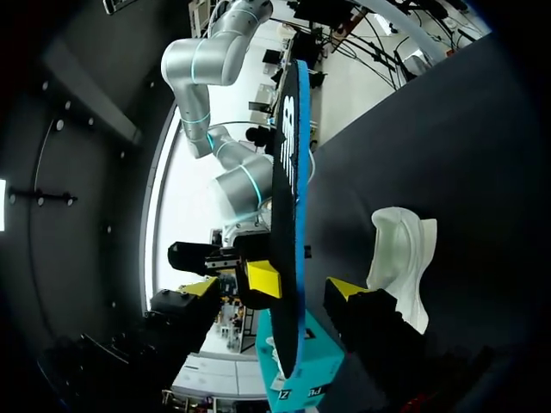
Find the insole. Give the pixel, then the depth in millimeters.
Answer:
(288,216), 101 millimeters

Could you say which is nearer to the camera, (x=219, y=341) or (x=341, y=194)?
(x=341, y=194)

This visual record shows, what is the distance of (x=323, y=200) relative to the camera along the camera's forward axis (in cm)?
67.1

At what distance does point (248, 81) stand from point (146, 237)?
359.6 cm

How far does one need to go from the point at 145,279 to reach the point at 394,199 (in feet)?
11.220

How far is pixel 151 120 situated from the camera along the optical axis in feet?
7.836

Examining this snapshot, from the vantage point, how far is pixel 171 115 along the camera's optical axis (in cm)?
246.9

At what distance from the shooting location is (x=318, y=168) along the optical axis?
2.468ft

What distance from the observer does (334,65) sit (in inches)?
88.43

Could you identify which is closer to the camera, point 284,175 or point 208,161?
point 284,175

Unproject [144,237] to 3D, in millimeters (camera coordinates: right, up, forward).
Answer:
(-2126, -443, 2410)

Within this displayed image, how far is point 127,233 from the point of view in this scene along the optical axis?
231.0 cm

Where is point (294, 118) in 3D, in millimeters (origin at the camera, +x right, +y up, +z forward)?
(10, 46, 82)

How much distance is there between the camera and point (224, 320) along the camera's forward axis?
2.978 meters

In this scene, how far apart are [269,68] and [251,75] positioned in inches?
18.20

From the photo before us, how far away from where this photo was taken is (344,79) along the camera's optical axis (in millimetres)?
1942

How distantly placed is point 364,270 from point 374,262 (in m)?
0.148
